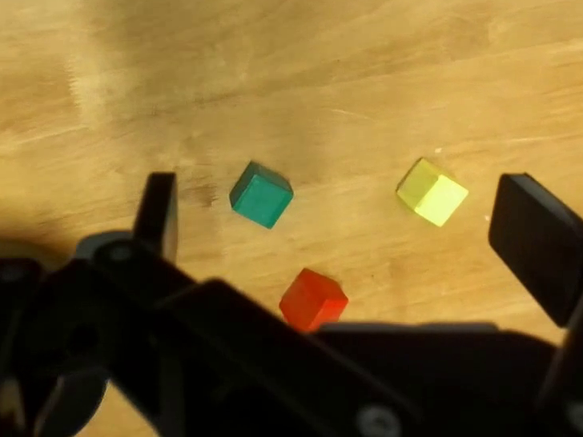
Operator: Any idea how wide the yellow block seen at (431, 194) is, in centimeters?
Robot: 4.2 centimeters
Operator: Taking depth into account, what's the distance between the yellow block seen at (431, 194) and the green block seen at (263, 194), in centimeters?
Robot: 12.3 centimeters
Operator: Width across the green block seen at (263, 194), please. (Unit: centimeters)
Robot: 3.9 centimeters
